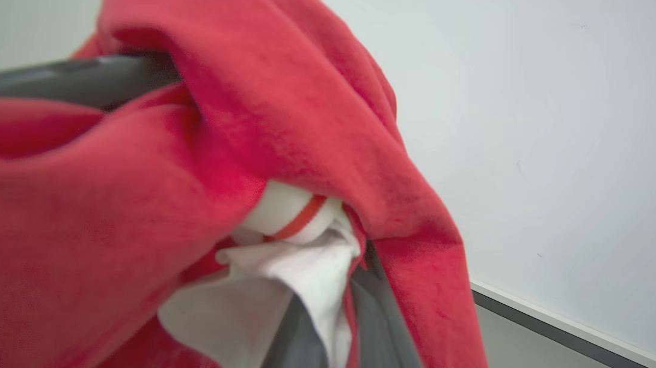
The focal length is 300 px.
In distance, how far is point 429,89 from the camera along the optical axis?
0.645 metres

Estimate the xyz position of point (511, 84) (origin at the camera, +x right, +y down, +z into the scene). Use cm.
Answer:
(33.0, -18.0, 52.3)

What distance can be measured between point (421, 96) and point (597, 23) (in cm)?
31.7

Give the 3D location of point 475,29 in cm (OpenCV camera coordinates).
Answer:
(26.7, -28.3, 54.2)

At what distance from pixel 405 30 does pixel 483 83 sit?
20.5 centimetres

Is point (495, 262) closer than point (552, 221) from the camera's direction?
No

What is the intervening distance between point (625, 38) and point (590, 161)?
0.187 m

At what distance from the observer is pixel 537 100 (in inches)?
19.68

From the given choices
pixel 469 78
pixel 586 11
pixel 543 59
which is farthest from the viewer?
pixel 469 78

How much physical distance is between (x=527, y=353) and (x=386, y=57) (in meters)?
0.720

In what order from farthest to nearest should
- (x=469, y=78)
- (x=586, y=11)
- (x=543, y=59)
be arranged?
(x=469, y=78) → (x=543, y=59) → (x=586, y=11)

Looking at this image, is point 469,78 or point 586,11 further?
point 469,78

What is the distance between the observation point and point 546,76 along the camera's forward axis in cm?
48.1

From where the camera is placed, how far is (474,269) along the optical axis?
2.288ft

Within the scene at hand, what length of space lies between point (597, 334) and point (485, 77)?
56.4 centimetres

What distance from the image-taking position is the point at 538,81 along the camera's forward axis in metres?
0.491

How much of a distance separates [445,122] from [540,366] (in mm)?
541

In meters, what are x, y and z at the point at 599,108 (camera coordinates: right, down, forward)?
(0.427, -0.122, 0.437)

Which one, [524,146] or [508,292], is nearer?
[524,146]

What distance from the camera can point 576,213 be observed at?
49.9cm

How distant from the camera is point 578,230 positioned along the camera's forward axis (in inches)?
19.86

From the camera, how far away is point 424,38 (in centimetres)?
62.1

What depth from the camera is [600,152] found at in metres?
0.451
